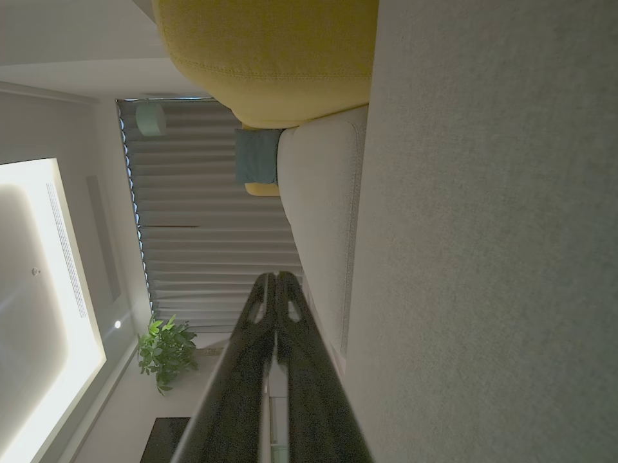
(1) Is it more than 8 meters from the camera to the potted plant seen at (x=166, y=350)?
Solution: Nope.
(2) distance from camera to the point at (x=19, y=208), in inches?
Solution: About 87.6 inches.
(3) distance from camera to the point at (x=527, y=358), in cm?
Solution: About 15.3 centimeters.
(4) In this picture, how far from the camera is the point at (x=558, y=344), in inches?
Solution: About 5.5 inches.
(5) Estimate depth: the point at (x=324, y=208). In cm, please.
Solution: About 73.1 centimeters.
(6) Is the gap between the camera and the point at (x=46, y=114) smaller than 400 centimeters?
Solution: Yep.
